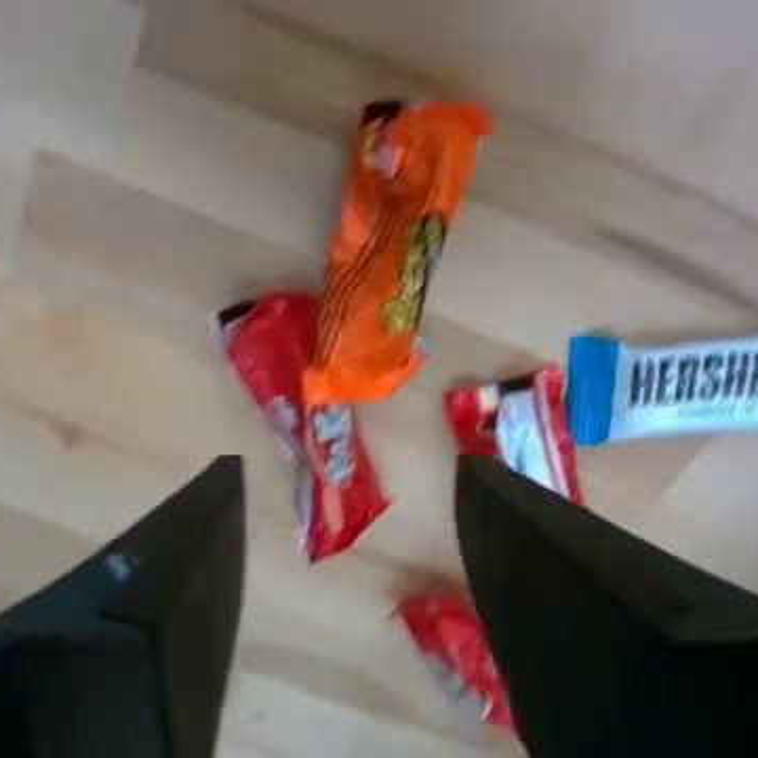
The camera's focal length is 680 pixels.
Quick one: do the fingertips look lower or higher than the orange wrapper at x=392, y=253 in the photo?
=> Lower.
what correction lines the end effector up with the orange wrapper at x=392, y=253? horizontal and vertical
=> Right by 1.1 centimetres, up by 2.5 centimetres.
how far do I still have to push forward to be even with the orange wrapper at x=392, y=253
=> About 7.5 centimetres.
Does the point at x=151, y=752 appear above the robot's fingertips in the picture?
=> No.
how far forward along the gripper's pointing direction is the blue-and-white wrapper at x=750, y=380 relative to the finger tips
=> About 8.3 centimetres.
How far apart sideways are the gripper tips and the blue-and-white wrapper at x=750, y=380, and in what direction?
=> Right by 11.5 centimetres.
